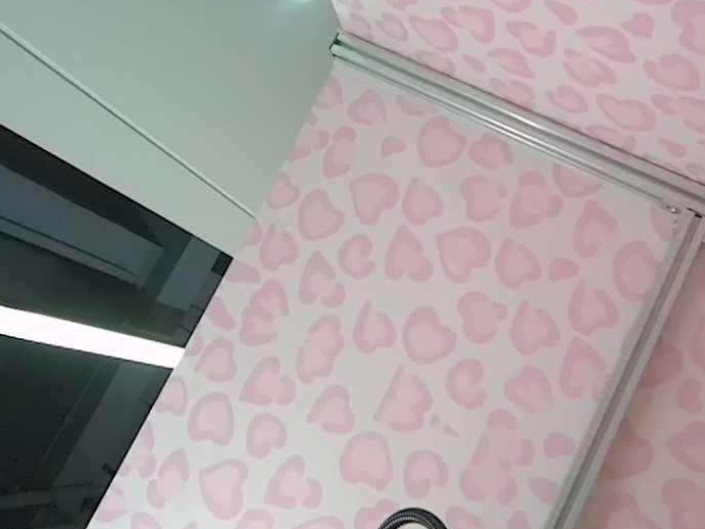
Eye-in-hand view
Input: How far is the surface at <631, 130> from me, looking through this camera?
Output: Its depth is about 31.8 inches.
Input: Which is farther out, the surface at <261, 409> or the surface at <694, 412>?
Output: That's the surface at <261, 409>.
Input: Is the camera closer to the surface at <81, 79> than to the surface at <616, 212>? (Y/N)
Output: N.
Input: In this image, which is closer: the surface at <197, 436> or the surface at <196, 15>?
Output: Closer: the surface at <197, 436>
